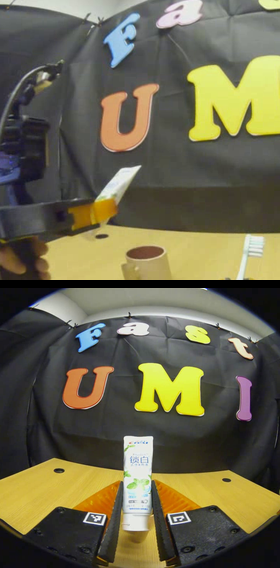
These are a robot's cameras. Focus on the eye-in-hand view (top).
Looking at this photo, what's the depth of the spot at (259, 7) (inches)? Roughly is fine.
29 inches

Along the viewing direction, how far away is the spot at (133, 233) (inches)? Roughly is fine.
33 inches

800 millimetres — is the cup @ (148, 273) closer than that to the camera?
Yes

